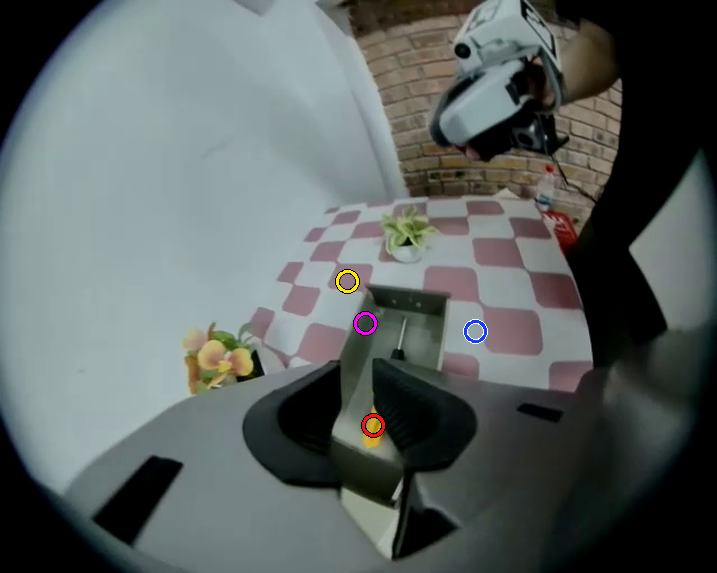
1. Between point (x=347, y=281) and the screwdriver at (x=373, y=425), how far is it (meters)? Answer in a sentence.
Point (x=347, y=281) lies at a distance from the screwdriver at (x=373, y=425) of about 0.227 metres.
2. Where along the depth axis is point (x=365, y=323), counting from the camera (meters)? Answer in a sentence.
The distance between the camera and point (x=365, y=323) comes out to 0.227 metres.
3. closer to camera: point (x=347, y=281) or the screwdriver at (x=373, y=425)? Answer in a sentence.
Of point (x=347, y=281) and the screwdriver at (x=373, y=425), the camera is closer to the screwdriver at (x=373, y=425).
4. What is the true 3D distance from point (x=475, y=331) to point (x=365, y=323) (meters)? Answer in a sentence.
The distance from point (x=475, y=331) to point (x=365, y=323) is 0.146 metres.
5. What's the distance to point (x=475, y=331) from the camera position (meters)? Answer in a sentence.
From where the picture was taken, point (x=475, y=331) is about 0.188 metres away.
